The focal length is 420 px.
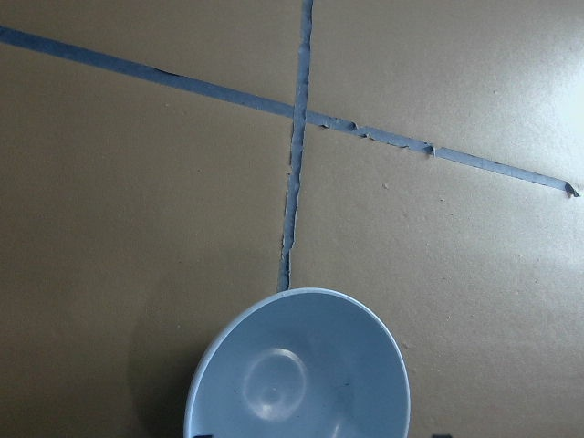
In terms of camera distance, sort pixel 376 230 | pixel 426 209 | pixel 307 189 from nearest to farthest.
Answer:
pixel 307 189 < pixel 376 230 < pixel 426 209

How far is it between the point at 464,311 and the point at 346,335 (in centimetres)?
14.3

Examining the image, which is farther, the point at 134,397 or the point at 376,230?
the point at 376,230

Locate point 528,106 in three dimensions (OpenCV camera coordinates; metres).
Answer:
(0.236, -0.115, 0.423)

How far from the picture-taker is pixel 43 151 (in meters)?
0.24

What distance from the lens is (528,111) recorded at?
422 mm

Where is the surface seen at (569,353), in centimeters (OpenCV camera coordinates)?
(26.4, 12.6, 40.2)

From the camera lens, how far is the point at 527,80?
1.400 feet

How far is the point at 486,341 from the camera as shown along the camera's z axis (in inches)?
14.24

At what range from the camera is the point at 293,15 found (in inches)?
12.76

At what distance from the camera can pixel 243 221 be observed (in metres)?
0.29

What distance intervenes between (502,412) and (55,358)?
0.34 metres

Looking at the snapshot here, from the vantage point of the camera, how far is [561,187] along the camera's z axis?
0.43 metres

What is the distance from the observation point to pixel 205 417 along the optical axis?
0.767ft

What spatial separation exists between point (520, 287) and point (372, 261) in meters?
0.16

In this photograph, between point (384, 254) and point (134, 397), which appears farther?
point (384, 254)

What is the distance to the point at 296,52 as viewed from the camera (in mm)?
321

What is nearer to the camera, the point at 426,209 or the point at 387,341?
the point at 387,341

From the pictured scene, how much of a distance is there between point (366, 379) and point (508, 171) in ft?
0.82

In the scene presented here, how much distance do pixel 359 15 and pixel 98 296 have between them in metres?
0.29

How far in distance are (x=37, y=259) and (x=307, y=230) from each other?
0.17 m

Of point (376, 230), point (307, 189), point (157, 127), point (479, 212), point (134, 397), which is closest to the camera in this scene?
point (134, 397)

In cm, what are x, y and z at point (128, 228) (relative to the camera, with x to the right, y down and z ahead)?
(-10.0, 0.4, 25.8)
